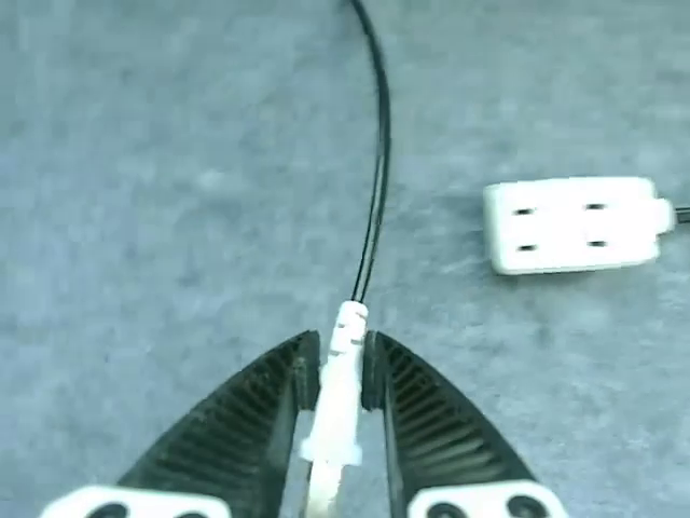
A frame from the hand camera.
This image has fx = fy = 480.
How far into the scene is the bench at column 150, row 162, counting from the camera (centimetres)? 20.4 cm
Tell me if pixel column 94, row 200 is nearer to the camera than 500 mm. yes
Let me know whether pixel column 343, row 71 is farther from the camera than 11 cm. yes
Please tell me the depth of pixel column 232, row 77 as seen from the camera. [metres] 0.196 m
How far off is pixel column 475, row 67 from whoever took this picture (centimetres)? 18.0 cm
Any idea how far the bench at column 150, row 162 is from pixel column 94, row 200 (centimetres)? 3.1 cm
